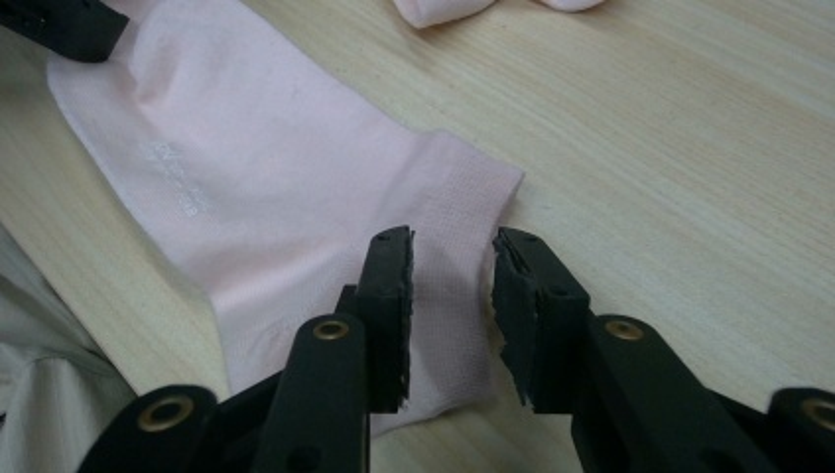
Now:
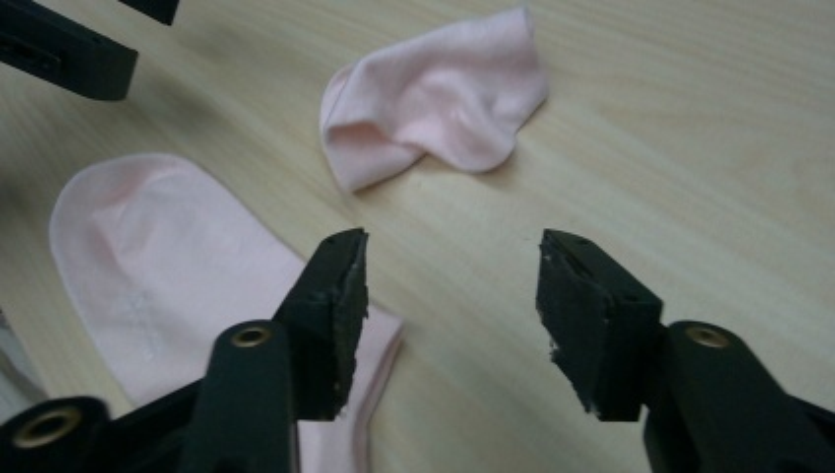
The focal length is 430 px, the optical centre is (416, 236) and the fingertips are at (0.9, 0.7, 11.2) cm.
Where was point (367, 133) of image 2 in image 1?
out of view
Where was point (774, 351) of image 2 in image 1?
out of view
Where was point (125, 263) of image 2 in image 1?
[145, 106]
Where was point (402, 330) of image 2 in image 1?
[520, 184]
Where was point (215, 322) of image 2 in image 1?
[269, 177]
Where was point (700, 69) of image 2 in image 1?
out of view
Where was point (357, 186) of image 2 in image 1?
[434, 18]
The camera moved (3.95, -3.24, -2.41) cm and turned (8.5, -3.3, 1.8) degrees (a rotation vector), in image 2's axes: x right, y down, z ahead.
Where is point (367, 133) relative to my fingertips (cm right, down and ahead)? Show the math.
Same point in image 1: out of view, so can't triangulate
Depth ~ 17.5 cm
Right of the camera = (x - centre x) * depth / focal length = (367 - 416) * 17.5 / 430 = -2.0 cm
Down from the camera = (y - centre y) * depth / focal length = (133 - 236) * 17.5 / 430 = -4.2 cm
Offset = (right, down, depth) - fingertips = (-2.0, -4.2, 17.5) - (0.9, 0.7, 11.2) = (-2.9, -4.9, 6.3) cm
Is that point where the fingertips would close? no
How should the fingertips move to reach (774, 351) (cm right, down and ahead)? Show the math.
Same point in image 1: out of view, so can't triangulate
Depth ~ 13.7 cm
Right of the camera ~ 11.6 cm
Down from the camera ~ 3.7 cm
Offset = (right, down, depth) - fingertips = (11.6, 3.7, 13.7) - (0.9, 0.7, 11.2) = (10.7, 3.0, 2.5) cm
Is that point where the fingertips would close? no
